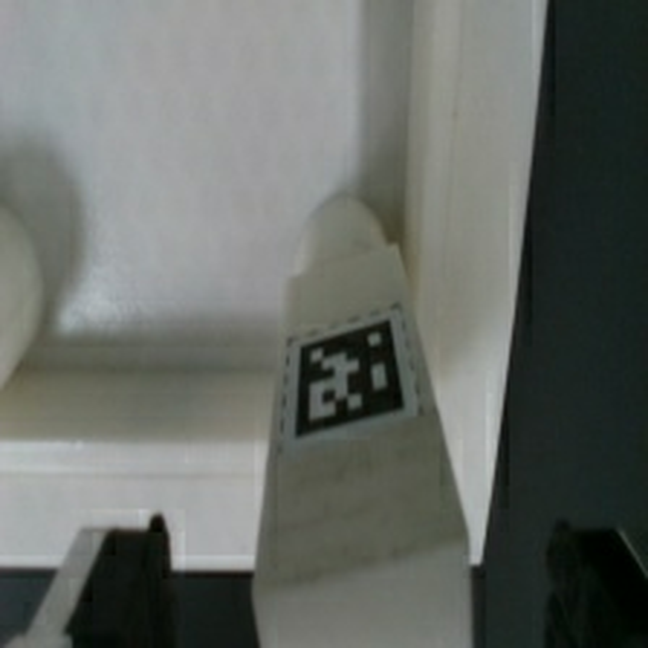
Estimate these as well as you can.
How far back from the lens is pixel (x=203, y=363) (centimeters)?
16 cm
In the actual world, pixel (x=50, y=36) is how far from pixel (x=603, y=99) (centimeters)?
17 cm
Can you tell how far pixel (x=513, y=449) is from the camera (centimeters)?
17 cm
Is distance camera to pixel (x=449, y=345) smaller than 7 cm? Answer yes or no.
No
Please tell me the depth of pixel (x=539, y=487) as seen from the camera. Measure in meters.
0.18 m
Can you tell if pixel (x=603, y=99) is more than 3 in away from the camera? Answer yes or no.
Yes
